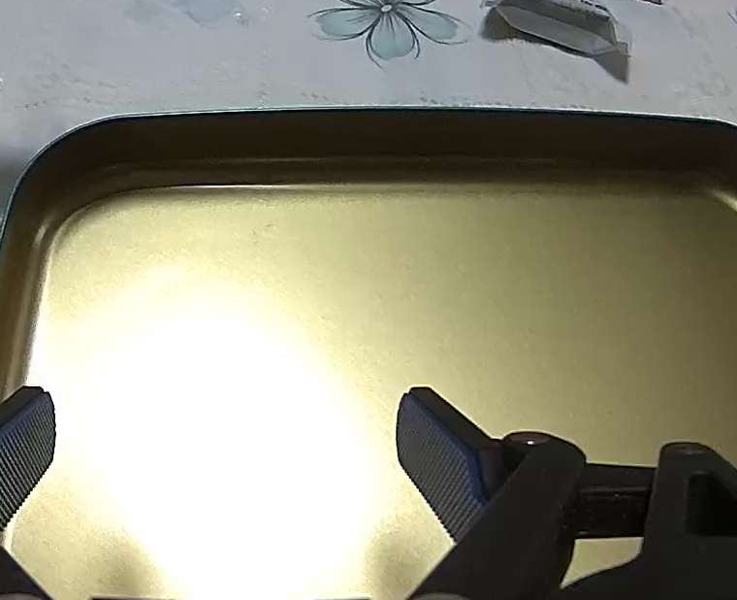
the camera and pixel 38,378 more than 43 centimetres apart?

No

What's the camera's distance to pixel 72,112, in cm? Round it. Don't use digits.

Twenty-nine centimetres

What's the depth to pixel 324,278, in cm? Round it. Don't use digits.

Twenty-five centimetres

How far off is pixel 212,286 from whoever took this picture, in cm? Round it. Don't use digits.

Twenty-five centimetres

